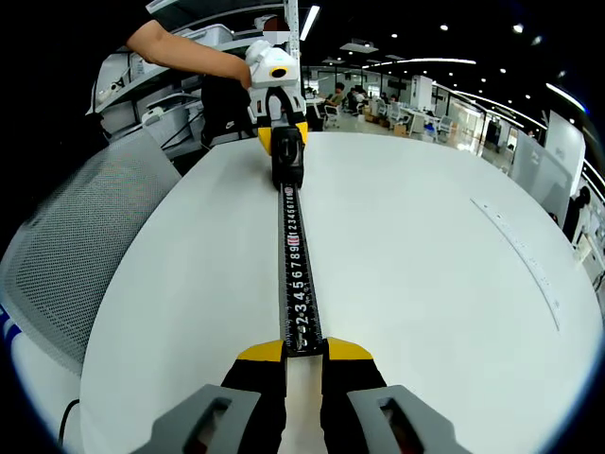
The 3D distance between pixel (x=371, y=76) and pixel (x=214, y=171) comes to 247.2 inches.
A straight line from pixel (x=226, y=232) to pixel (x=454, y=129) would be 220.7 inches long.
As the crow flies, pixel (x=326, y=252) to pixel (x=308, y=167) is 8.8 inches.
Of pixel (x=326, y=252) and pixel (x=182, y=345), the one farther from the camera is pixel (x=326, y=252).
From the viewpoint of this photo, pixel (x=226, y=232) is 8.5 inches away.
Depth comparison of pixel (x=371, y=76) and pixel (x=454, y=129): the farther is pixel (x=371, y=76).
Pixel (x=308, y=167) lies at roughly 14.0 inches from the camera.
